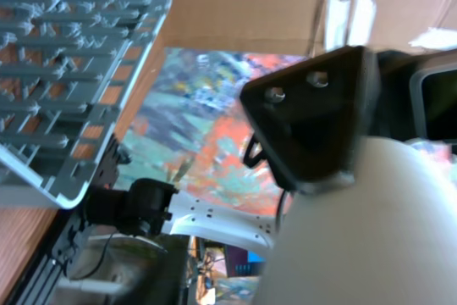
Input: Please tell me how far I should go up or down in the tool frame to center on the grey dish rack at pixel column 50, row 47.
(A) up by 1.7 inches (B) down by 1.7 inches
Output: A
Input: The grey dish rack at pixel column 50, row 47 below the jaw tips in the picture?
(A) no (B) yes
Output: A
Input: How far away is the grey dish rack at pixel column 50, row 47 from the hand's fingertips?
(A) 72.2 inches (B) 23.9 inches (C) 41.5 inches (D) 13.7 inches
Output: D
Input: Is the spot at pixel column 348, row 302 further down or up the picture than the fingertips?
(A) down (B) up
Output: A
